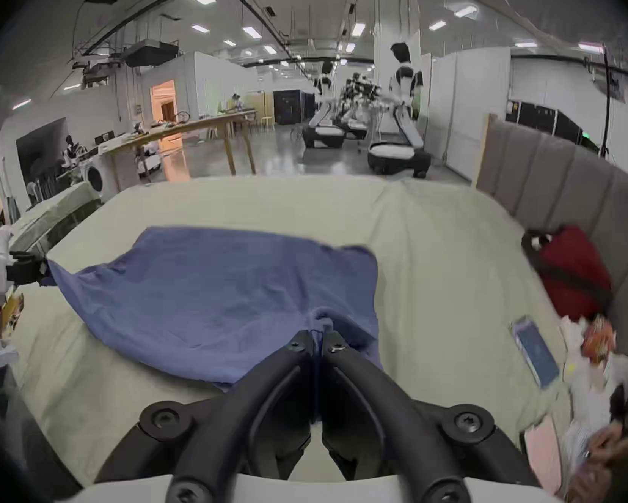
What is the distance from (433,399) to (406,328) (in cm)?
14.3

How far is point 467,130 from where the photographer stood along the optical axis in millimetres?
2029

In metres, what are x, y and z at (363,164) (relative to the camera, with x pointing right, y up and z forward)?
(0.712, 1.255, 2.910)

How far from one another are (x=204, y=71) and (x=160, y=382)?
320.73 inches

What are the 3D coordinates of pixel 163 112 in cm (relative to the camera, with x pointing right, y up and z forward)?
(-540.2, 483.3, 532.7)

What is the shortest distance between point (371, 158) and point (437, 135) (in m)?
1.65

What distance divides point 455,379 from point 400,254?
34.2 cm

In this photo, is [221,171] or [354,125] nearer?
[221,171]

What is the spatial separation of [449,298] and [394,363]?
0.21m

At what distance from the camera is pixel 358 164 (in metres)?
2.92

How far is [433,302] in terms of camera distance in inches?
15.97

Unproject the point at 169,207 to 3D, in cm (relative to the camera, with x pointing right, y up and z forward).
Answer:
(-66.5, 19.4, 83.5)

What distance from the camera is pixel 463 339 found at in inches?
12.91

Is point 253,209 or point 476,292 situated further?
point 253,209

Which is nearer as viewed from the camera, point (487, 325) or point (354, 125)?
point (487, 325)

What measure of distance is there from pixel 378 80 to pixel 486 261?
562.6cm

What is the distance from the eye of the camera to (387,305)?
0.41 meters

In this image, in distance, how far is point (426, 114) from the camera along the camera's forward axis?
2.94 metres

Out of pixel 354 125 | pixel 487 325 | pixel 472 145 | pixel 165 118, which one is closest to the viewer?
pixel 487 325

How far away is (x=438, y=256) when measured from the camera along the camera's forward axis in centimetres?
52.5

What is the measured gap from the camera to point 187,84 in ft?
14.95

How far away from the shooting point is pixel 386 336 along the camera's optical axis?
357 mm

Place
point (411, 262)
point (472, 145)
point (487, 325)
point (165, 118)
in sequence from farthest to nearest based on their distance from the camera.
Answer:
point (165, 118) > point (472, 145) > point (411, 262) > point (487, 325)
